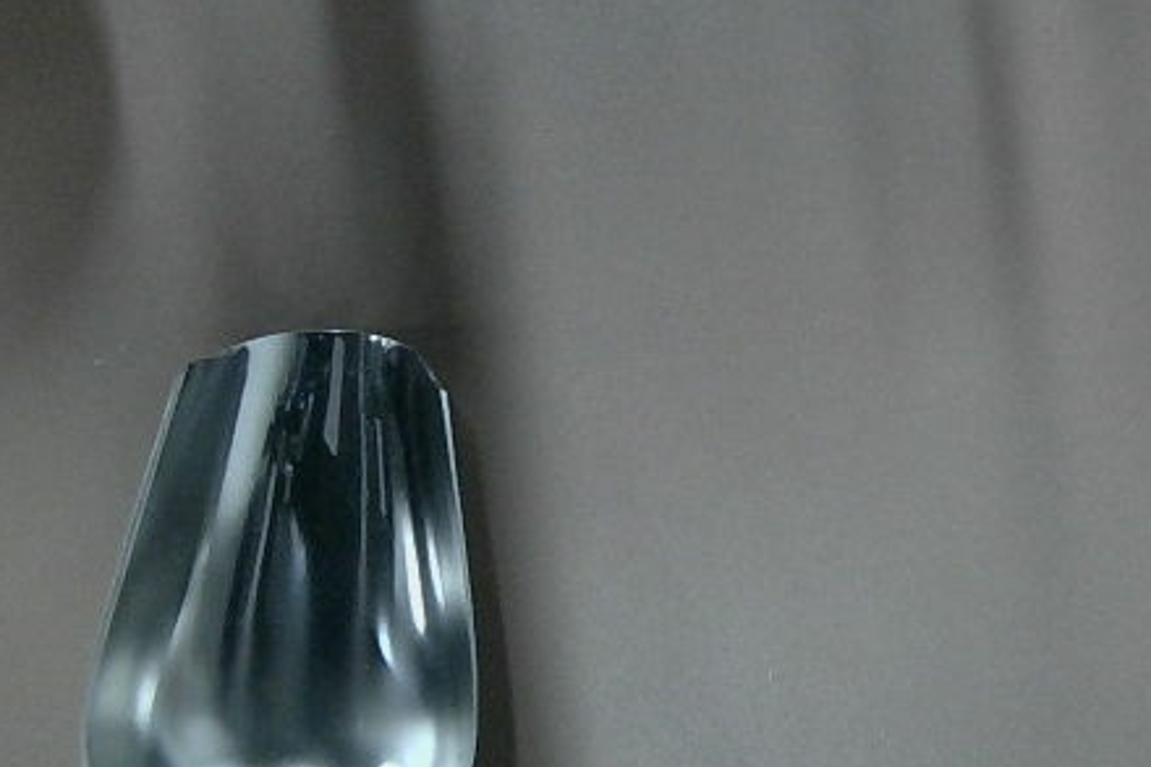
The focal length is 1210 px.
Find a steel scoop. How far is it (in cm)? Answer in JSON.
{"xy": [286, 619], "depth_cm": 30.4}
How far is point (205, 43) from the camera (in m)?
0.32
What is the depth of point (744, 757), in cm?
33.1
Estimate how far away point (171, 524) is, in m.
0.30
